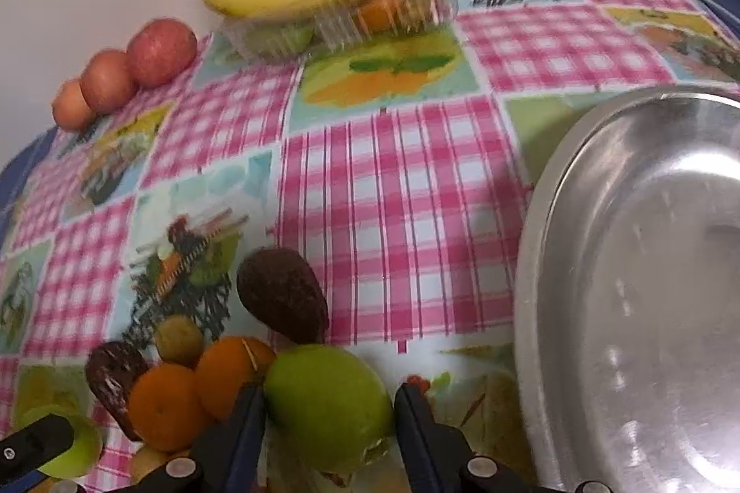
From the camera's view, relative to the green fruit @ [329, 402], the steel bowl @ [651, 199] is on the right.
Looking at the image, the green fruit @ [329, 402] is positioned relative to the steel bowl @ [651, 199] in this vertical direction: down.
